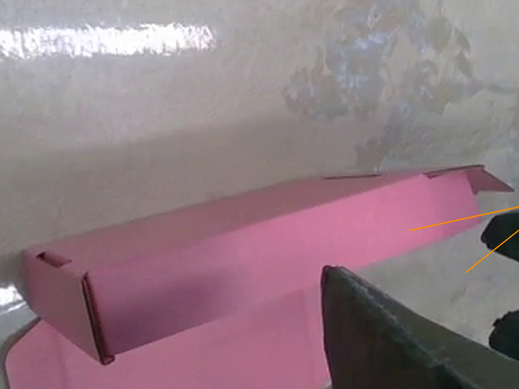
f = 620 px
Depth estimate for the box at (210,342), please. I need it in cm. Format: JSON {"answer_cm": 27.0}
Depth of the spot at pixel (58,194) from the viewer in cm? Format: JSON {"answer_cm": 22.9}
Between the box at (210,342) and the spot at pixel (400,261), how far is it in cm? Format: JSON {"answer_cm": 11.7}
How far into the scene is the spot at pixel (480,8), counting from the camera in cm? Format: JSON {"answer_cm": 35.1}
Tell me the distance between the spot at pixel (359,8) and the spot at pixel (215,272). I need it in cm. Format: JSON {"answer_cm": 18.1}
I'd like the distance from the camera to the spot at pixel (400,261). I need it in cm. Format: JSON {"answer_cm": 33.3}
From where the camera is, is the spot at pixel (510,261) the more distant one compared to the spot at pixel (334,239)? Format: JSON {"answer": true}
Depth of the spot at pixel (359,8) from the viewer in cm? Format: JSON {"answer_cm": 30.3}
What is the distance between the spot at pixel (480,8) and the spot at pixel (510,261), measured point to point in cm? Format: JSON {"answer_cm": 14.7}
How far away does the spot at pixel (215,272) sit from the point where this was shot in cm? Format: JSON {"answer_cm": 17.5}
